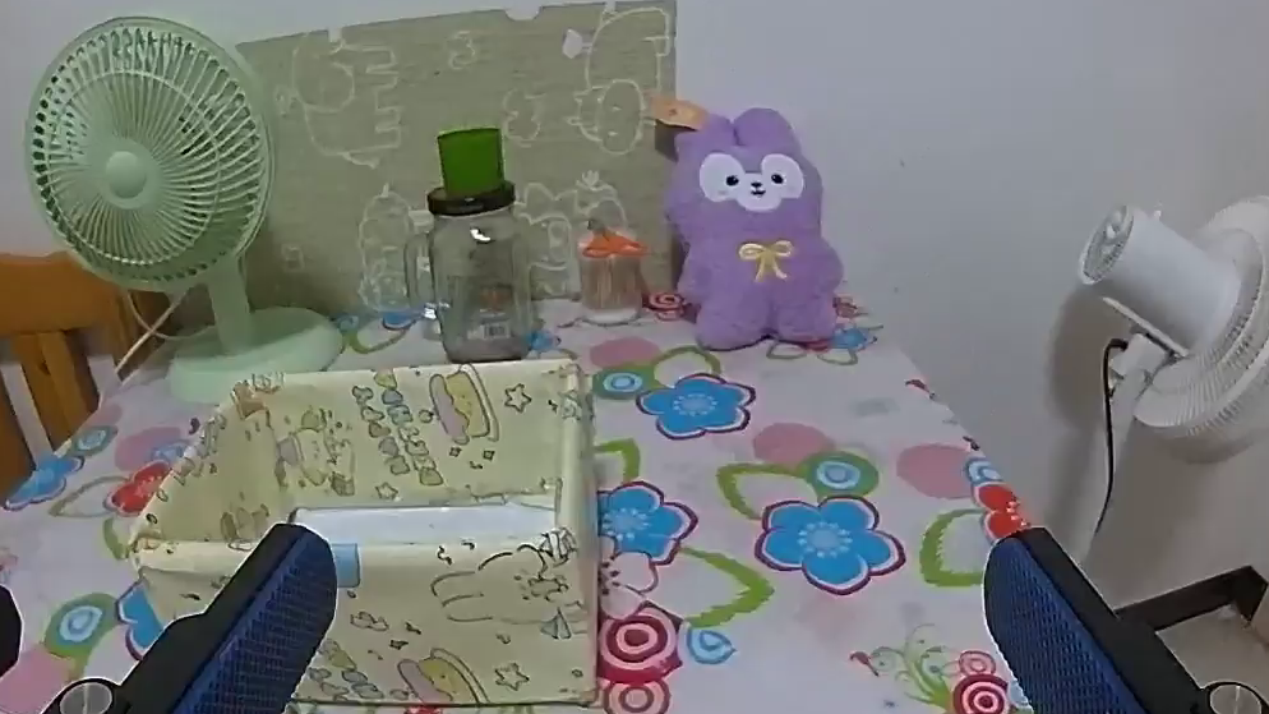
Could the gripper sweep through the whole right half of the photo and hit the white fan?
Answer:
yes
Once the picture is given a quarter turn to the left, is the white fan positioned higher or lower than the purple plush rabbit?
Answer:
higher
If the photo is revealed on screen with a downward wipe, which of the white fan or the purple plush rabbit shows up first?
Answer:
the purple plush rabbit
